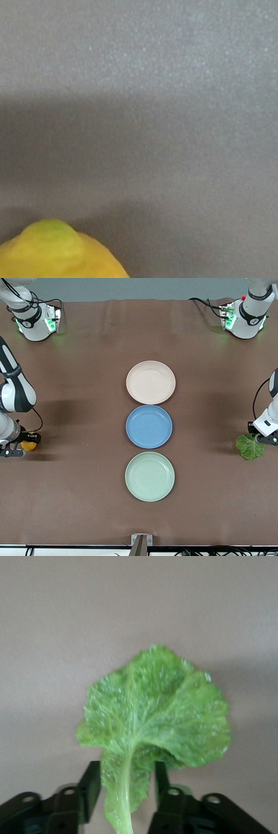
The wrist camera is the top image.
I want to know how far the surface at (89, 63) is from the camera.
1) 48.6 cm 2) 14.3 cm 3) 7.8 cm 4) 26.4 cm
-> 2)
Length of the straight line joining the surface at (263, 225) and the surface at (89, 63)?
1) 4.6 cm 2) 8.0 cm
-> 2)
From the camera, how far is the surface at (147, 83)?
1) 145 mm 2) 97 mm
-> 1)
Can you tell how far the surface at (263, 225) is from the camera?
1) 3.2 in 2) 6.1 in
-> 2)
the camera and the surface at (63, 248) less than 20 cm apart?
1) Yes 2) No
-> 1)
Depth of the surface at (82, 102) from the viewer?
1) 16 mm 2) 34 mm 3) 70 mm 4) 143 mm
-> 4)
